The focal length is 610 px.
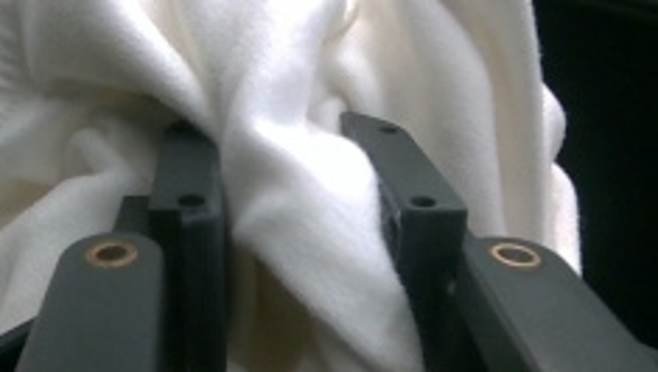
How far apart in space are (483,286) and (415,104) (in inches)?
1.97

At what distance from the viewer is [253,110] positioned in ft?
0.314

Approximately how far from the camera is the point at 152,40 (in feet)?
0.339

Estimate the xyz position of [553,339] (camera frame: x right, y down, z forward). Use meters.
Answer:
(0.024, 0.017, 0.069)

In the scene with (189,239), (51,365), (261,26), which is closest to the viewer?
(51,365)

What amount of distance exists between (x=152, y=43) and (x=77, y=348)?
6.1 centimetres

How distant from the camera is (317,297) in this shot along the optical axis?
3.40 inches

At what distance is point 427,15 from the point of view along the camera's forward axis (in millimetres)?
116

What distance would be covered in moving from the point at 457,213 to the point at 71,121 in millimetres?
77

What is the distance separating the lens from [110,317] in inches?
2.50

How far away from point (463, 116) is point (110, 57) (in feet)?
0.208

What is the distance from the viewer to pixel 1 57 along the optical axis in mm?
118

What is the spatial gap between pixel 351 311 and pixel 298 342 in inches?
0.59

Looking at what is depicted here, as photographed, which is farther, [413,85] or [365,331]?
[413,85]

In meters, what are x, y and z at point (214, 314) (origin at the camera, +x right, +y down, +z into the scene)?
(-0.017, 0.019, 0.086)

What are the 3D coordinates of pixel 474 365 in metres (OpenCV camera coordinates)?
(0.019, 0.024, 0.082)

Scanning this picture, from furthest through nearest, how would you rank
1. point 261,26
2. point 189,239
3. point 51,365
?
point 261,26 → point 189,239 → point 51,365

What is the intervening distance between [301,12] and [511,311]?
0.061m

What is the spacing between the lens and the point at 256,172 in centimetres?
9.2

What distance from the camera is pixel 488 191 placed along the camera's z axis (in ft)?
0.375

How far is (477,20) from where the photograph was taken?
0.380 feet

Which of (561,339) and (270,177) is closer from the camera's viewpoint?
(561,339)

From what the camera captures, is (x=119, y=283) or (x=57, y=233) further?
(x=57, y=233)
